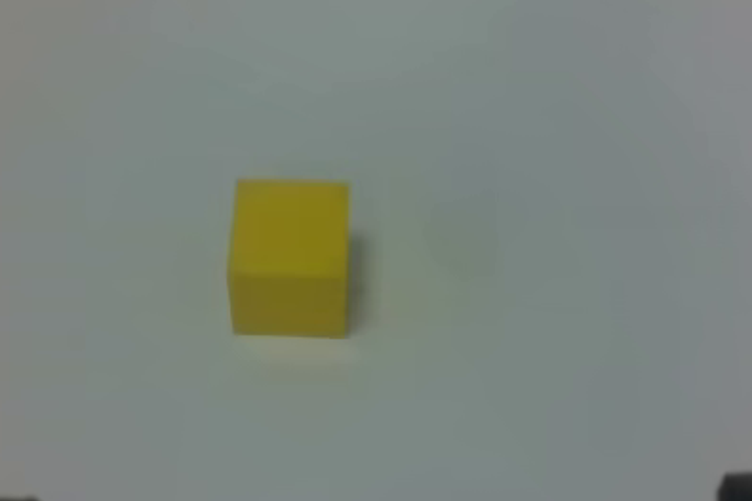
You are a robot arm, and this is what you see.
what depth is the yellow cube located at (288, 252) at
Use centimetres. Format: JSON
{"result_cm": 38.4}
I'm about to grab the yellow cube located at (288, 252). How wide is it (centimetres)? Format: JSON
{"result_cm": 3.9}
